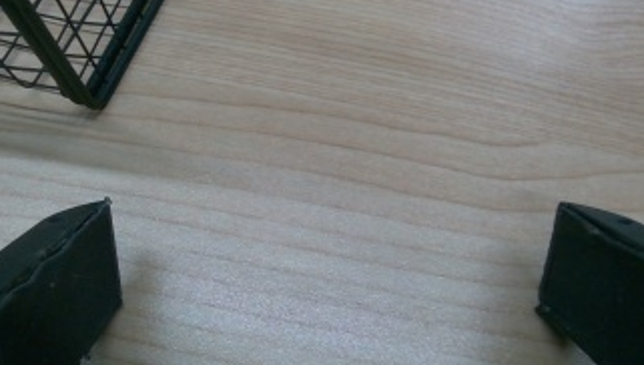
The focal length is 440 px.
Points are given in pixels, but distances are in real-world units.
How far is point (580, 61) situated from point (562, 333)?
0.081 meters

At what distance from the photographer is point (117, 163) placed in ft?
0.356

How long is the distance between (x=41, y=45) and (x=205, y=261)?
59mm

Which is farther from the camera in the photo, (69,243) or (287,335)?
(287,335)

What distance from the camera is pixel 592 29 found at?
13.9 cm

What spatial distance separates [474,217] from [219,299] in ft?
0.207

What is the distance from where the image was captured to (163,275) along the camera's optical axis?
96mm

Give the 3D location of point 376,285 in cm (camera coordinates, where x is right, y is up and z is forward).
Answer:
(1.2, -2.3, 9.9)

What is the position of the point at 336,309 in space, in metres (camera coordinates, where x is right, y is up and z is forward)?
(0.003, -0.028, 0.095)

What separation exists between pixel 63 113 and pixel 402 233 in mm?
96

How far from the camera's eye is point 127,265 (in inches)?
3.81

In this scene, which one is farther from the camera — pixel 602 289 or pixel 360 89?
pixel 360 89

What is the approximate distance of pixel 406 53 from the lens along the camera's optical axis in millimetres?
130

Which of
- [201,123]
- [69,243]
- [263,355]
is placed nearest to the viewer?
[69,243]

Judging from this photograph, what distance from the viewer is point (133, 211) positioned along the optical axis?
103 millimetres

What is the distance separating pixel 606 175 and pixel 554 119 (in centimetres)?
1.9

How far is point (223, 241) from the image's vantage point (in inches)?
3.97

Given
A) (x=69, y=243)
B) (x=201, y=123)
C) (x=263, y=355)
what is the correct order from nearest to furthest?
(x=69, y=243) → (x=263, y=355) → (x=201, y=123)

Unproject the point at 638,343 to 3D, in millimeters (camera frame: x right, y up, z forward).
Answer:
(48, -25, 69)

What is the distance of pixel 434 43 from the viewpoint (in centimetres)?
13.3

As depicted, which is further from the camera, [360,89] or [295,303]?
[360,89]

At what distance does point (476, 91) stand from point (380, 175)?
0.130 ft

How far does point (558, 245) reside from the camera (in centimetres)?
8.2
